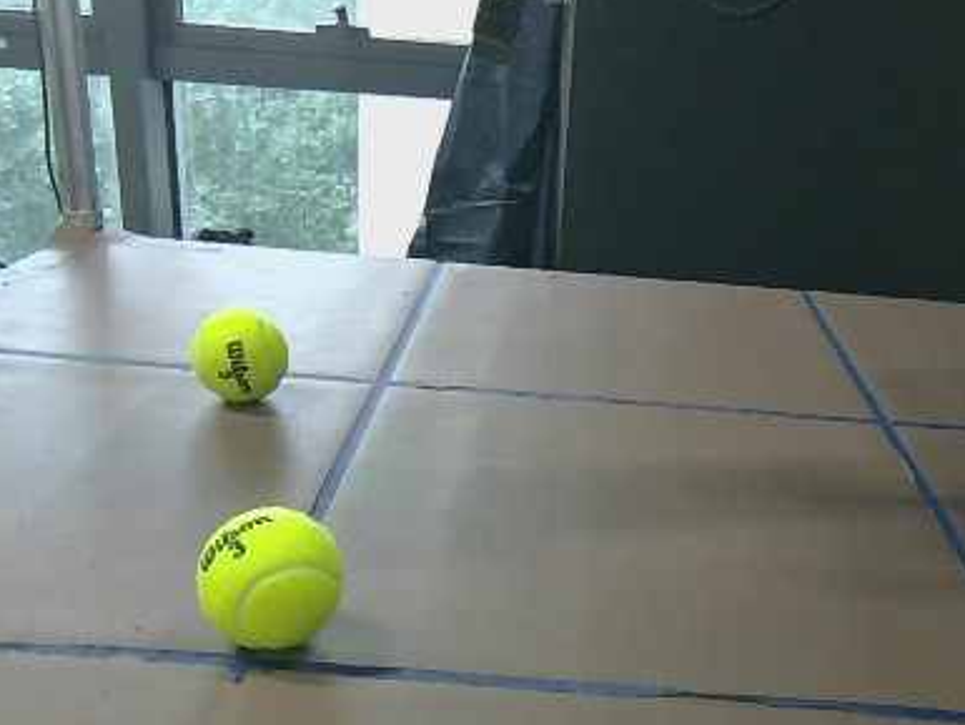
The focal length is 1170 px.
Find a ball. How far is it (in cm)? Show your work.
Location: (271, 565)
Opposite edges: (196, 578), (339, 578)
Size in the image = 339 - 196 = 143 px
Physical size: about 6.5 cm
Depth = focal length * physical size / size in the image = 1170 * 6.5 / 143 = 53.2 cm
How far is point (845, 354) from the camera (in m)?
1.084
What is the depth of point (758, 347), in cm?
108.4
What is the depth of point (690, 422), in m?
0.894
